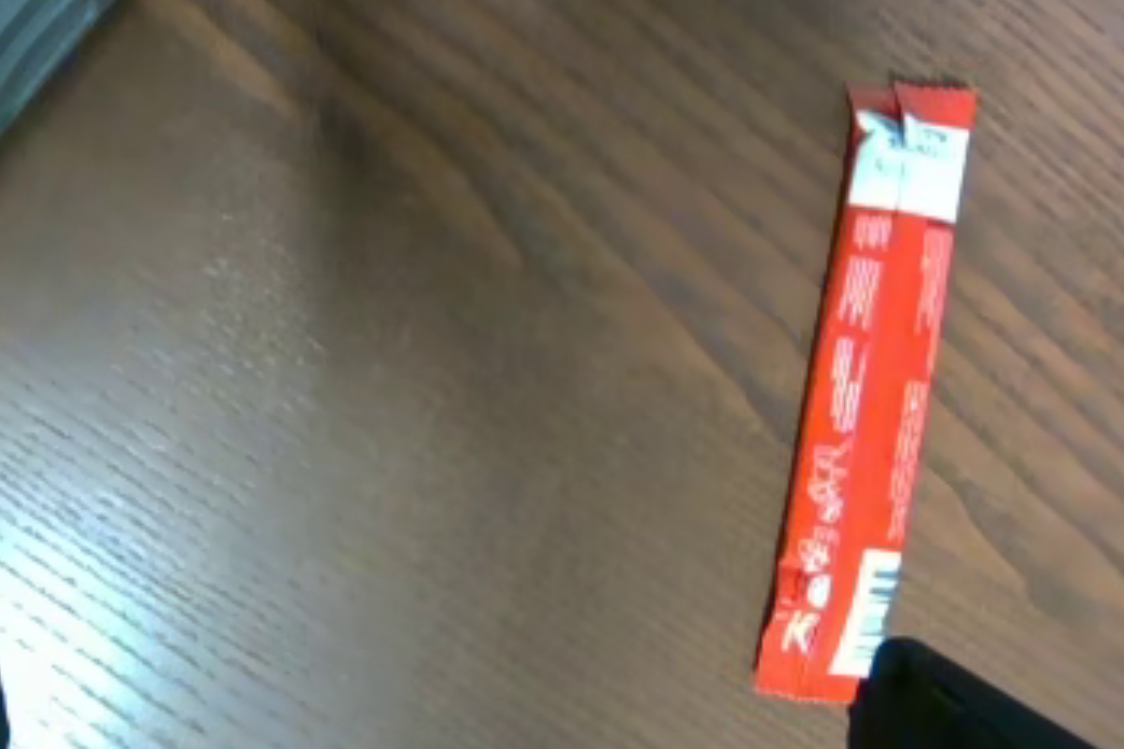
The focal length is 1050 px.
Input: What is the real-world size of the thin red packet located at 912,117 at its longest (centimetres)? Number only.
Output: 15.7
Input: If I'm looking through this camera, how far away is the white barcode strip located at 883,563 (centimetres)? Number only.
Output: 25.9
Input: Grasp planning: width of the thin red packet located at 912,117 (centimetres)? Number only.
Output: 3.0
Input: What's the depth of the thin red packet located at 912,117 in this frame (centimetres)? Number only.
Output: 26.3
